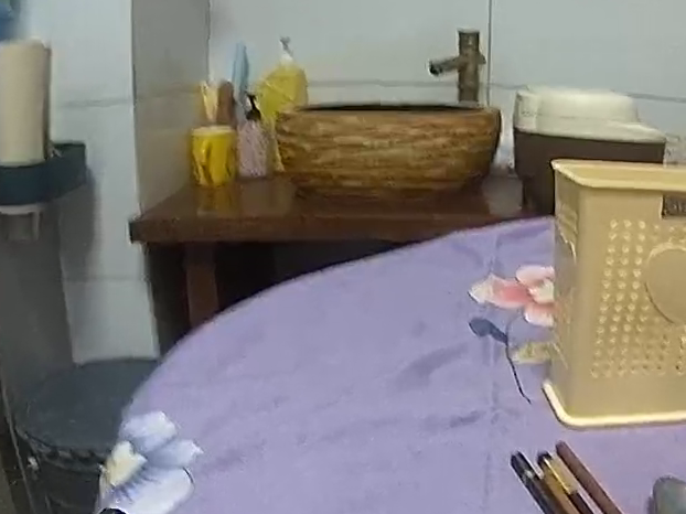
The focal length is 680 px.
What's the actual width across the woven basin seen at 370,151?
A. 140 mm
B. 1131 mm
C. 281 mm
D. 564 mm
A
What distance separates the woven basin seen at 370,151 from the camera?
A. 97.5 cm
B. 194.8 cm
A
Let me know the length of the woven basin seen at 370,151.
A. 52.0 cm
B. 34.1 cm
B
